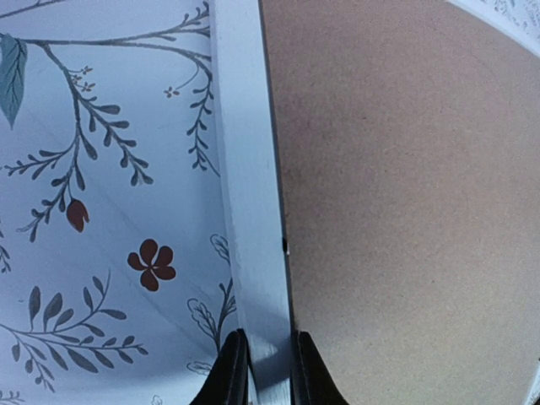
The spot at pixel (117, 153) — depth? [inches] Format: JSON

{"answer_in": 3.4}

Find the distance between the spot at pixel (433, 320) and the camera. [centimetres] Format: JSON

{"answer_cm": 11.7}

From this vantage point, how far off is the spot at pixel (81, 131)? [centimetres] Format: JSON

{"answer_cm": 8.2}

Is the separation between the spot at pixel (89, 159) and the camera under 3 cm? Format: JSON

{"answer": false}

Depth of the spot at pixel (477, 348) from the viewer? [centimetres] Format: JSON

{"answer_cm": 13.3}

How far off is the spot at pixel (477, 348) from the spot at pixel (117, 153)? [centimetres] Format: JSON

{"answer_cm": 22.0}

